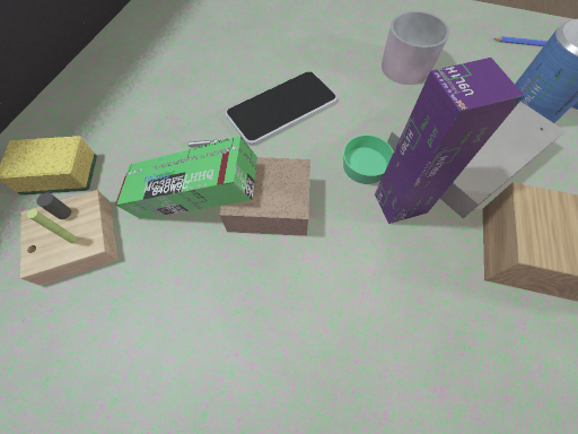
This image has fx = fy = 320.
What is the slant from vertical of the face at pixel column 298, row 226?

0 degrees.

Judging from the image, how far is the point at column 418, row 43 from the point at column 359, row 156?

9.1 inches.

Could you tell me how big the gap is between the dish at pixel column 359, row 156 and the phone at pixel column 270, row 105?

3.1 inches.

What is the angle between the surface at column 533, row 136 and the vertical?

90 degrees.

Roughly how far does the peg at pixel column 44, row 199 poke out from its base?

1.2 inches.

